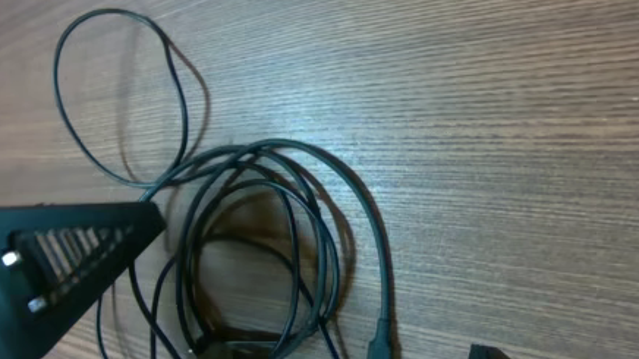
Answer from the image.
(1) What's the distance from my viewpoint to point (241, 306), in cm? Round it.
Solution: It's 28 centimetres away.
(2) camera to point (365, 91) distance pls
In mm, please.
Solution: Its depth is about 245 millimetres.
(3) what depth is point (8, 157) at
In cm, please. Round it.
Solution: Looks like 46 centimetres.
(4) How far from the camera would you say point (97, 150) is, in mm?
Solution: 377 millimetres.
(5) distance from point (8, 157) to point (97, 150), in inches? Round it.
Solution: 6 inches or so.
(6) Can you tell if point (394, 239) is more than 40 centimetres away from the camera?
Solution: nope
